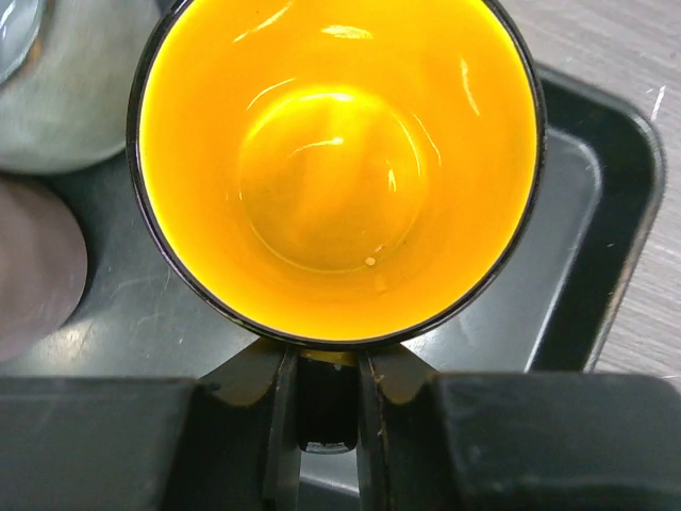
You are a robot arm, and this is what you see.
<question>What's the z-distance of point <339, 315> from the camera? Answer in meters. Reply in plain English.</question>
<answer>Measured from the camera, point <339, 315> is 0.10 meters away.</answer>
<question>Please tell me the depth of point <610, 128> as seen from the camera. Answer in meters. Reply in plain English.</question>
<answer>The depth of point <610, 128> is 0.19 meters.</answer>
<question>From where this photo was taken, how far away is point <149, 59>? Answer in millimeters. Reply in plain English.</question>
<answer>Point <149, 59> is at a depth of 84 millimeters.</answer>
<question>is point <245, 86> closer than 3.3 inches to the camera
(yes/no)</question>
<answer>No.</answer>
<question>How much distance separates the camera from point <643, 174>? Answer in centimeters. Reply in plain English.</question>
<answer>In camera coordinates, point <643, 174> has a depth of 19 centimeters.</answer>
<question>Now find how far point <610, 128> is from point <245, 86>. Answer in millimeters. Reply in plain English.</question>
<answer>Going straight from point <245, 86> to point <610, 128> covers 176 millimeters.</answer>
